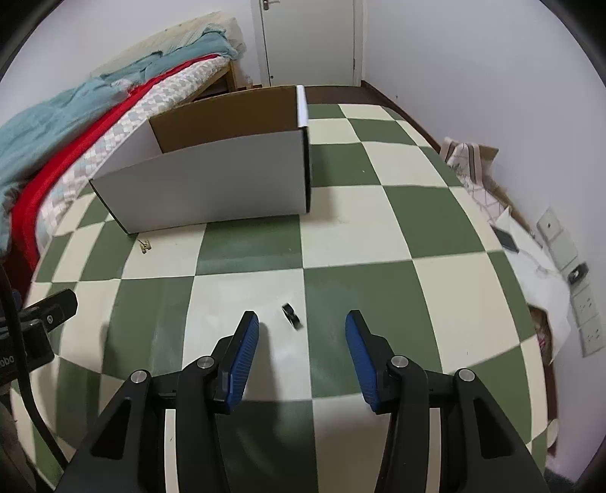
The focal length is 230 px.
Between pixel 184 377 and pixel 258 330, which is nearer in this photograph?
pixel 184 377

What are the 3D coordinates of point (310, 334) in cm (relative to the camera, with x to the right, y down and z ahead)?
(0.5, 4.3, 12.8)

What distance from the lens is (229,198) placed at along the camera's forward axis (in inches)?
6.41

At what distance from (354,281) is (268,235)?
0.232 feet

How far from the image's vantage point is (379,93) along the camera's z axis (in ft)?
4.925

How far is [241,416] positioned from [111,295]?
0.144m

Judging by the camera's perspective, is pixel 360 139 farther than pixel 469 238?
Yes

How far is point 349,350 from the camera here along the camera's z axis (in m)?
0.121

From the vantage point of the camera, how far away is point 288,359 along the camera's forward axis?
0.395 feet

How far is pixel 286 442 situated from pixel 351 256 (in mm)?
123

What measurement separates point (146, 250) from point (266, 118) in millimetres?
180

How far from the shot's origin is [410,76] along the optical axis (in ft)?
3.243

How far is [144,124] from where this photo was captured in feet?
0.612

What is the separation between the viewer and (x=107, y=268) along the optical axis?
0.162 m

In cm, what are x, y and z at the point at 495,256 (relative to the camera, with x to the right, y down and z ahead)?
(16.6, -0.1, 14.9)

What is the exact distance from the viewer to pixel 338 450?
8.9cm

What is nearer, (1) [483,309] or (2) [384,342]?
(2) [384,342]

